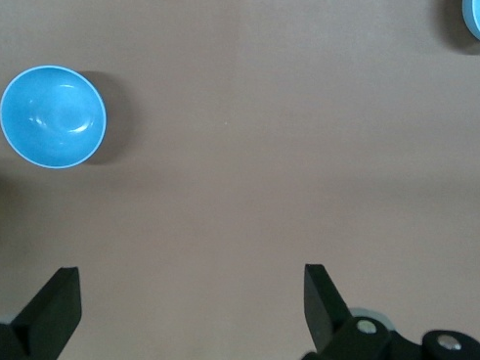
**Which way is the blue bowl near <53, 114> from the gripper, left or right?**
left

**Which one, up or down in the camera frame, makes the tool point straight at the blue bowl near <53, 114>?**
Move the hand up.

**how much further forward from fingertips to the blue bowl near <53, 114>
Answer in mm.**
About 370 mm, forward only.

